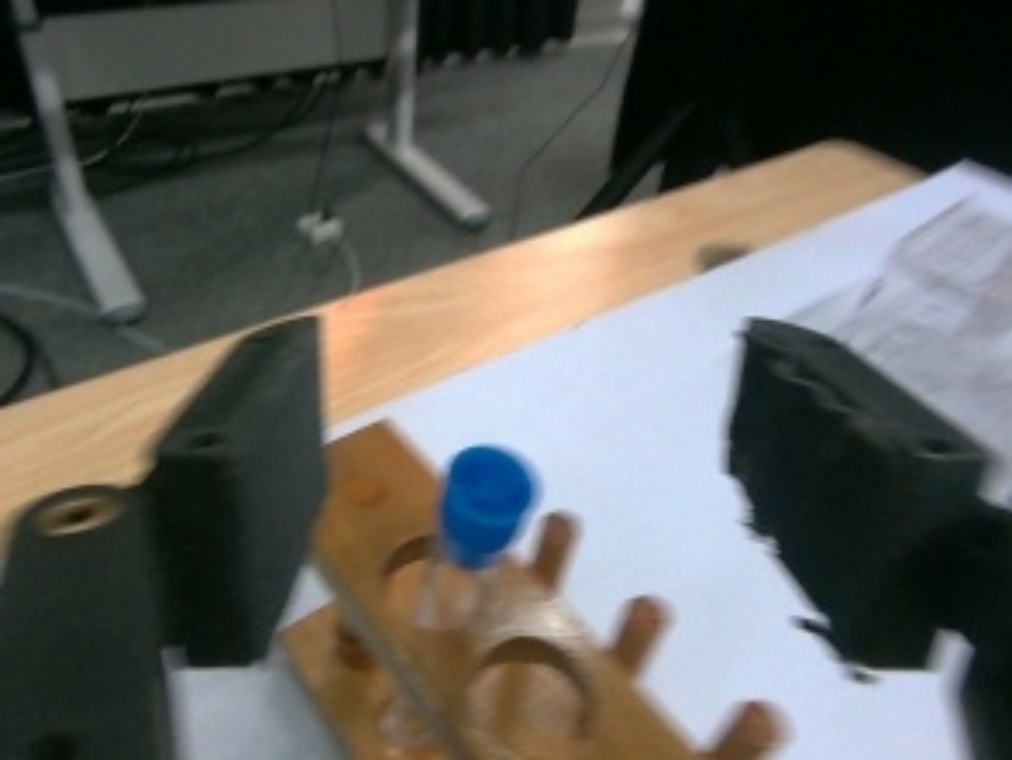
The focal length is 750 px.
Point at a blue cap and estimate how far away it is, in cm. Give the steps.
Location: (490, 493)
Edges: (454, 557), (507, 453)
Span in pixels = √((507 - 454)² + (557 - 453)²) = 117 px
Real span ≈ 2.0 cm
Depth = focal length × real span / span in pixels = 750 × 2.0 / 117 = 12.8 cm
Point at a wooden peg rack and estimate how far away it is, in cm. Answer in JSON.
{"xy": [518, 692], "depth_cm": 13.7}
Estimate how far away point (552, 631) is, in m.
0.15
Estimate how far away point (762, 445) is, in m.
0.09
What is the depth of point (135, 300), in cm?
129.1
